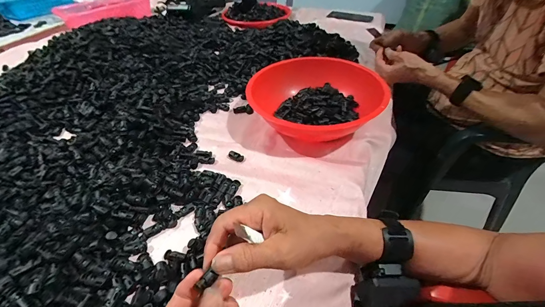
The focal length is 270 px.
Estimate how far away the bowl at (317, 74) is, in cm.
52.6
